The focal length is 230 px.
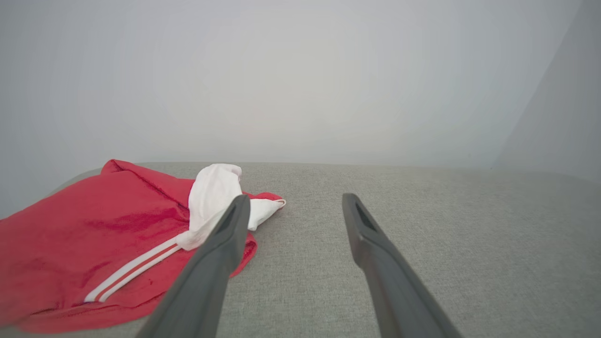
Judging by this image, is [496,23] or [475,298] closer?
[475,298]

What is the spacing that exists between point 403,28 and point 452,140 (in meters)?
0.307

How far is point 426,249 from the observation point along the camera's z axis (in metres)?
0.212

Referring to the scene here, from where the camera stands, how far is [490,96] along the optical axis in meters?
0.512

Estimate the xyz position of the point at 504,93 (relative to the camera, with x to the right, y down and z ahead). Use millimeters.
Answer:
(474, -157, 513)

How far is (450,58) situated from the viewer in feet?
1.498

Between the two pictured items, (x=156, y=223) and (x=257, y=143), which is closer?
(x=156, y=223)

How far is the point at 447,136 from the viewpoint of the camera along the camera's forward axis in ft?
1.822

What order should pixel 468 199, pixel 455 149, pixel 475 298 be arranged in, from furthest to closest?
pixel 455 149 → pixel 468 199 → pixel 475 298

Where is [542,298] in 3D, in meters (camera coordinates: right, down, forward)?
(0.200, 0.113, 0.175)

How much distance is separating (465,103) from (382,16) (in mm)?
285

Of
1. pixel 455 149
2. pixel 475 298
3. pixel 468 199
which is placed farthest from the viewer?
pixel 455 149

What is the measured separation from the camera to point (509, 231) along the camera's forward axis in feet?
0.763

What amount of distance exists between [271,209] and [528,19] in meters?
0.627

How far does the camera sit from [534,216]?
0.255 metres

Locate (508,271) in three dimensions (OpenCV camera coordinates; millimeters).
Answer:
(186, 97, 195)

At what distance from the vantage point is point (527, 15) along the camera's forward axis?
0.425 meters

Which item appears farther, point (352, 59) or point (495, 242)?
point (352, 59)

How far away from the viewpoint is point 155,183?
237mm

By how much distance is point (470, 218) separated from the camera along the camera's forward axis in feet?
0.810

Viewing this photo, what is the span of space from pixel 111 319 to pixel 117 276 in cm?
3.3

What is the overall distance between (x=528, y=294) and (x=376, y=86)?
0.397 metres

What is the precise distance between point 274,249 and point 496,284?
19.2cm
